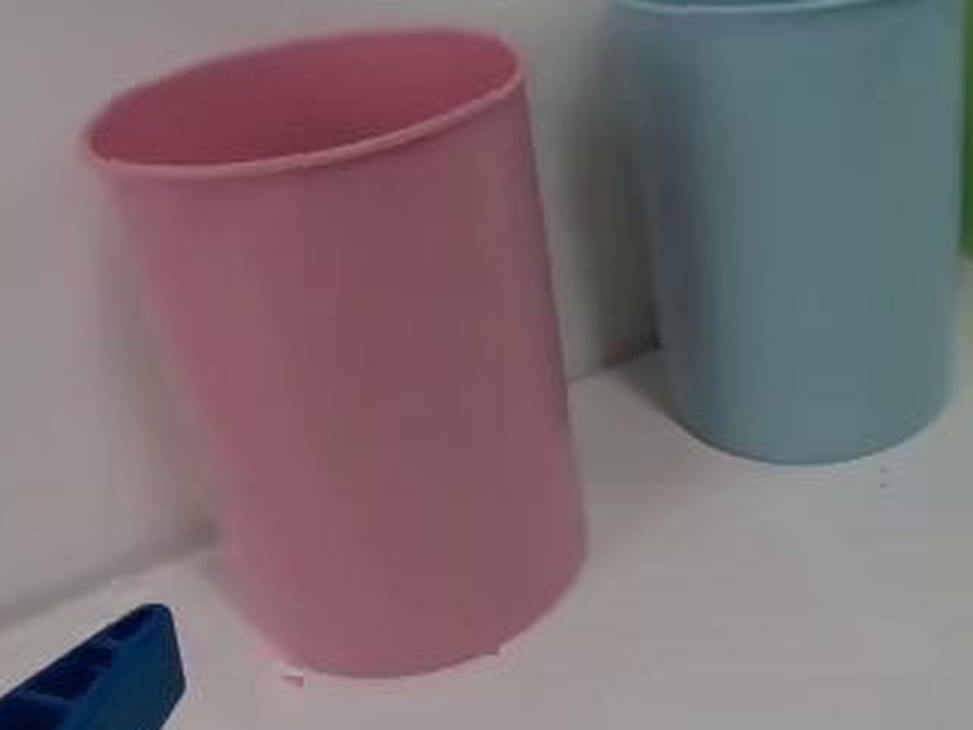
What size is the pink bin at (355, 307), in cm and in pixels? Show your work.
True span ≈ 26.5 cm
Edges: (294, 42), (381, 673)
Span in the image = √((381 - 294)² + (673 - 42)²) = 637 px
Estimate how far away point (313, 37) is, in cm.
50.3
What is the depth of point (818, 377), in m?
0.545
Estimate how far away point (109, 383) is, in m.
0.529
